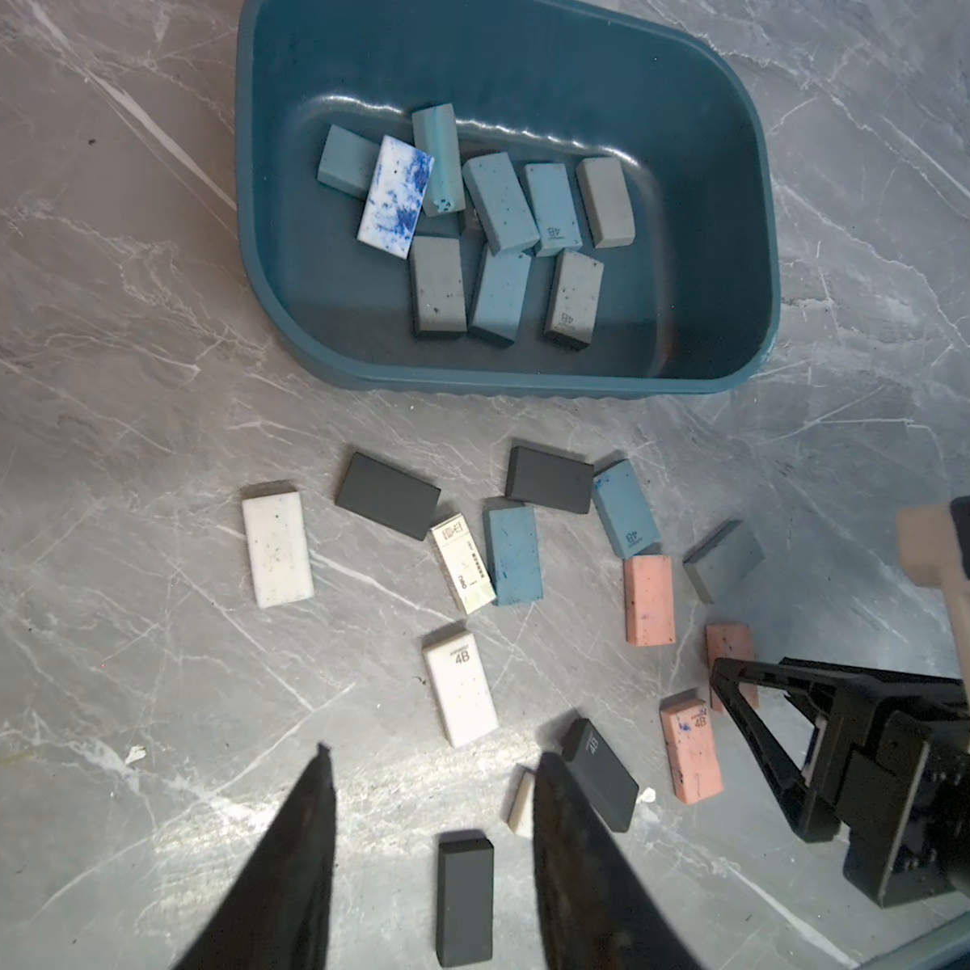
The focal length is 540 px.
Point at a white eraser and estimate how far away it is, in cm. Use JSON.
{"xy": [275, 516], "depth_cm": 23.6}
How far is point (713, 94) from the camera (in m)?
0.271
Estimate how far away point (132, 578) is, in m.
0.227
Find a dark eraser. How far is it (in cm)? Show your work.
Pixel: (383, 493)
Edge pixels: (345, 477), (433, 515)
Apparent size = √((433 - 345)² + (515 - 477)²) = 96 px
True size ≈ 4.4 cm
Distance = focal length · true size / apparent size = 540 · 4.4 / 96 = 24.8 cm
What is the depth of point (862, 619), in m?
0.343
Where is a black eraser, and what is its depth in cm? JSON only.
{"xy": [604, 779], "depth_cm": 26.5}
